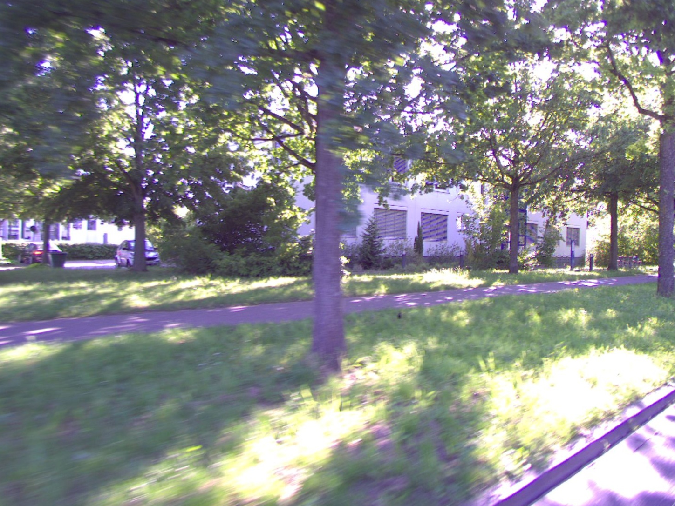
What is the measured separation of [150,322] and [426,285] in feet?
28.8

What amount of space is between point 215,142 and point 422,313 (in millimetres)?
6054

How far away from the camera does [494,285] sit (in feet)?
52.7

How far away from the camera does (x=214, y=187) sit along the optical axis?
1913 centimetres

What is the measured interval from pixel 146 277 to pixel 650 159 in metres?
23.1

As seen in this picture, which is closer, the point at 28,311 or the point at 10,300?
the point at 28,311

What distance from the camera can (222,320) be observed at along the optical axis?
811 cm

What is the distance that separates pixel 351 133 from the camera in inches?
141

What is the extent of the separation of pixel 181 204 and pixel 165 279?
5.51m

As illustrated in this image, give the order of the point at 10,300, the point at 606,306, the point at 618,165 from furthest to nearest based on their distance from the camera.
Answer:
the point at 618,165
the point at 606,306
the point at 10,300

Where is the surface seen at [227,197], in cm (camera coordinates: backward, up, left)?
(-2118, 245, 504)

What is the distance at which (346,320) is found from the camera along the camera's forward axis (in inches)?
313

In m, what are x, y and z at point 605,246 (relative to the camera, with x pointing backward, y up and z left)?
(-38.73, 0.57, -22.52)

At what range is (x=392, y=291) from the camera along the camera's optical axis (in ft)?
43.1

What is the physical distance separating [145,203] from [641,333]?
667 inches

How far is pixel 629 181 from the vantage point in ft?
93.0

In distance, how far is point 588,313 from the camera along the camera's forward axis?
9366 mm

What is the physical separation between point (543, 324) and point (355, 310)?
3306mm

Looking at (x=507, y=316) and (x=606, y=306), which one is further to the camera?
(x=606, y=306)

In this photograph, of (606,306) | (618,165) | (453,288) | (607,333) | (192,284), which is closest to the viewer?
(607,333)

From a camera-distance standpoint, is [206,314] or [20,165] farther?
[20,165]

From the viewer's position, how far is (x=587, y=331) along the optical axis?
7.40 m

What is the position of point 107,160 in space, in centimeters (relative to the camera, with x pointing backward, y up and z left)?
(-1673, 323, 831)
